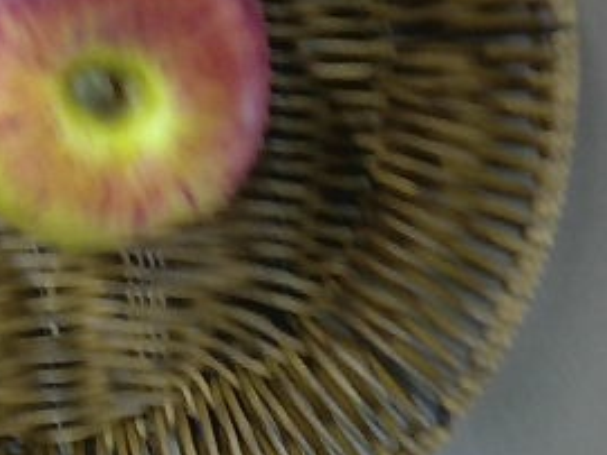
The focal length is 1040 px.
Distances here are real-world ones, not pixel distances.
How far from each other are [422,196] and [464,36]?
0.041 metres

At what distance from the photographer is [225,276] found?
26.9 cm

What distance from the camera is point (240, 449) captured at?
0.276 m

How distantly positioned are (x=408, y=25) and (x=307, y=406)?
0.101 metres

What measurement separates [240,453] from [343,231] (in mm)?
65

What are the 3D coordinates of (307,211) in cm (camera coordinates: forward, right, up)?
(26.9, 0.1, 0.4)

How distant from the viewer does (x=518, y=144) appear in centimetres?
25.3

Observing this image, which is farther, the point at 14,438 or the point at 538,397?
the point at 538,397

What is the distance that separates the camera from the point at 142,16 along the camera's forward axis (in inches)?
7.46

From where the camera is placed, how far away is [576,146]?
0.283m

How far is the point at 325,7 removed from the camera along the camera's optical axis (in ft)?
0.845

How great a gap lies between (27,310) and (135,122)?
8.7 cm

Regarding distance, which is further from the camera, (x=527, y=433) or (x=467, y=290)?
(x=527, y=433)

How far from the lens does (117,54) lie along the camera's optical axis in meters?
0.190

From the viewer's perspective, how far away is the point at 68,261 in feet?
0.850

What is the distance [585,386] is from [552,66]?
101 mm

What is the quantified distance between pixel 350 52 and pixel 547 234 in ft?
0.214

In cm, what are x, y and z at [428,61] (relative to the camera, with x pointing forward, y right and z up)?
(25.8, 3.0, 4.1)

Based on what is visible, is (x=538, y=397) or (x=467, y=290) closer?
(x=467, y=290)

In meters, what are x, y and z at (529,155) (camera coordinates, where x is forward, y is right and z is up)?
(0.251, 0.053, 0.017)

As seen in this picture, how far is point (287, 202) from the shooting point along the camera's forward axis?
0.879 feet
